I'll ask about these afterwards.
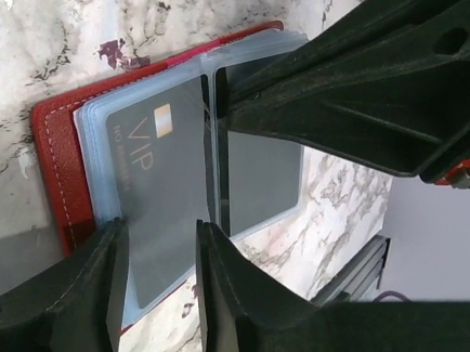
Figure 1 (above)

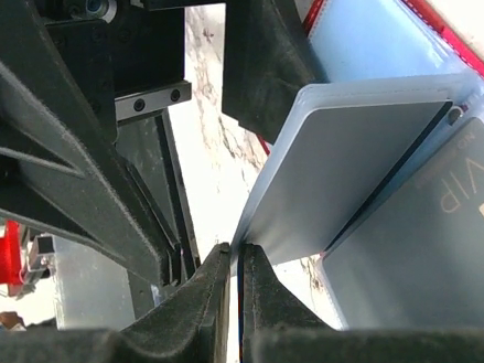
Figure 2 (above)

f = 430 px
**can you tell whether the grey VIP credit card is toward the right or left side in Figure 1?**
Left

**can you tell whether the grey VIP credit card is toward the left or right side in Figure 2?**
Right

